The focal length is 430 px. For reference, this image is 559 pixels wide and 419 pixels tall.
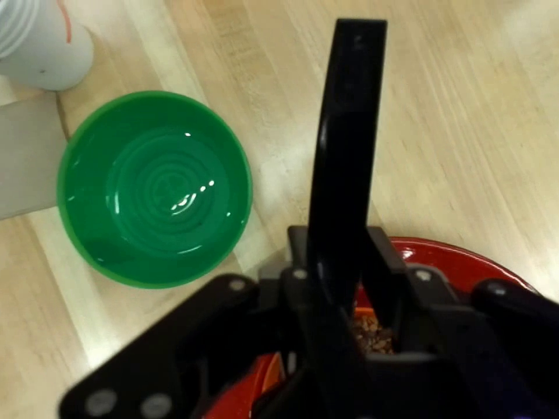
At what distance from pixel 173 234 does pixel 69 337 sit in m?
0.113

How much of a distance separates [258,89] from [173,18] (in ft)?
0.270

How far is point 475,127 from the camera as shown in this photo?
304 mm

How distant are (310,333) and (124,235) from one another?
232mm

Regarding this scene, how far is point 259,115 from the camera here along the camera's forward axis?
30.8 cm

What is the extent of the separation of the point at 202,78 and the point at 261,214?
0.109 meters

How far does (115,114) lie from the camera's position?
0.265 m

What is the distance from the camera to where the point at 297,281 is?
12.2 centimetres

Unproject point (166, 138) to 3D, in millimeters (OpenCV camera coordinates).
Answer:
(-79, -50, 295)

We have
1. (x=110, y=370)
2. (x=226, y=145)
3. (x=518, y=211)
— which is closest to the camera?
(x=110, y=370)

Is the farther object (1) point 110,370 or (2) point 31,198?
(2) point 31,198

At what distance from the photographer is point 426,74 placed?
305 millimetres

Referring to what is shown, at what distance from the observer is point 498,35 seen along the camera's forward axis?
0.304m

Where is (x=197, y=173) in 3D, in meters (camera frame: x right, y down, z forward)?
(-0.057, -0.025, 0.296)

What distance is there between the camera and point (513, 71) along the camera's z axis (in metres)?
0.303

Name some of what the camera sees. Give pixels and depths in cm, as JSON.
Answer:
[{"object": "black long-handled spoon", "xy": [347, 151], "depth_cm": 15.1}]

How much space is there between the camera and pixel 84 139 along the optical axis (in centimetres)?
26.0
